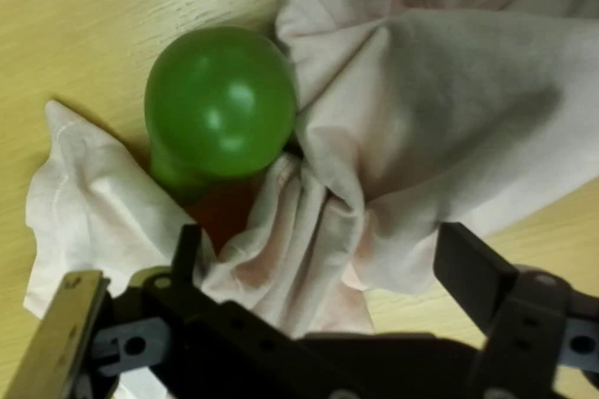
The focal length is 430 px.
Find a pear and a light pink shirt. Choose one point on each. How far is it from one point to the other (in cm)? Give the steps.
Pear: pixel (221, 103), depth ≈ 16.0 cm
Light pink shirt: pixel (386, 129), depth ≈ 19.1 cm
Difference across the image ≈ 7.1 cm
Depth difference = 19.1 − 16.0 = 3.1 cm
Total distance = √(difference across the image² + depth difference²) = √(7.1² + 3.1²) = 7.7 cm
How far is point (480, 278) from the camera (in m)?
0.133
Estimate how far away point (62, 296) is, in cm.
10.6
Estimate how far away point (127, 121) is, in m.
0.237
